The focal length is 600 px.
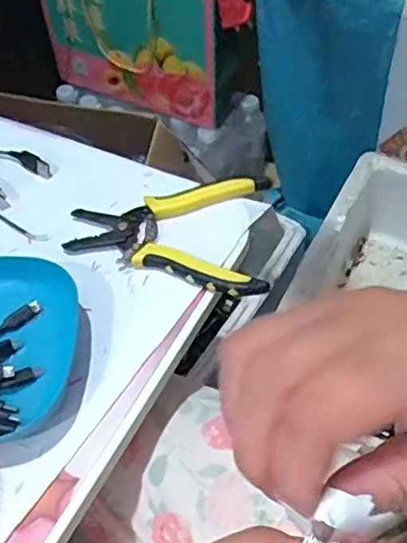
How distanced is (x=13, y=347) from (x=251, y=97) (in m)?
0.765

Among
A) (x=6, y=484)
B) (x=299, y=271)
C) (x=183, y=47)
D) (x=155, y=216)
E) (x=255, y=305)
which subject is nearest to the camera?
(x=6, y=484)

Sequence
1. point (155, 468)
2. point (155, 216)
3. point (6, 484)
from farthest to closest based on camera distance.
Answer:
point (155, 216) > point (155, 468) > point (6, 484)

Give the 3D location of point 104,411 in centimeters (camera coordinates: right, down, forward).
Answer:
(-6.4, 9.1, 38.8)

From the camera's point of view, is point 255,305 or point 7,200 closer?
point 7,200

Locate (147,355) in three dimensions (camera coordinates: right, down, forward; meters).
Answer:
(-0.039, 0.059, 0.418)

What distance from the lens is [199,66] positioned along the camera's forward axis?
940 millimetres

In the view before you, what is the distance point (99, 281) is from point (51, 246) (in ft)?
0.178

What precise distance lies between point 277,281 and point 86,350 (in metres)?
0.432

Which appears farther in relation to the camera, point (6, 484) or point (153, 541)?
point (153, 541)

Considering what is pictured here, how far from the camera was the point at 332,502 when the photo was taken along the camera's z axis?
7.08 inches

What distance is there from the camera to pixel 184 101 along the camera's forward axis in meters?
0.989

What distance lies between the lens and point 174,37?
3.025 ft

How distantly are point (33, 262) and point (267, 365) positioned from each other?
286mm

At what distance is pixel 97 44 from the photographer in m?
0.992

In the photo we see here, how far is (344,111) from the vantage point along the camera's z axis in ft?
2.699

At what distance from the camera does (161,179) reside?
0.515m

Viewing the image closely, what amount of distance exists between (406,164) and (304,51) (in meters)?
0.210

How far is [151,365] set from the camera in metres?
0.415

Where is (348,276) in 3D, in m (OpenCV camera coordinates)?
(0.218, 0.008, 0.899)

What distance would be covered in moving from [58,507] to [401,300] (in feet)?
0.820

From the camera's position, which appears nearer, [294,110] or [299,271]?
[299,271]

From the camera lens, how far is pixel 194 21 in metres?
0.878
